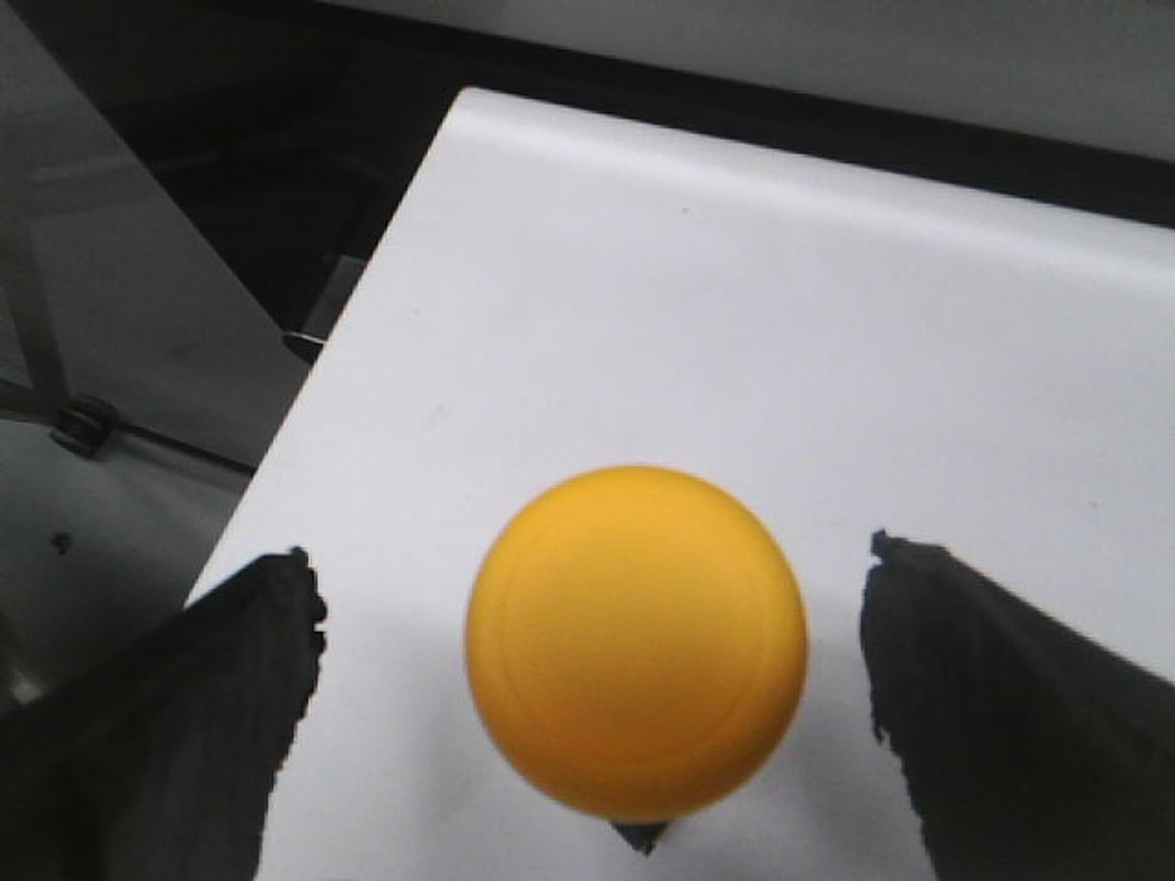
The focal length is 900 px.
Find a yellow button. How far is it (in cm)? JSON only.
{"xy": [637, 637], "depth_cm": 9.8}
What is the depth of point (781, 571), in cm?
10.0
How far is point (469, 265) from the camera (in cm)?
21.5
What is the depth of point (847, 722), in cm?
16.2
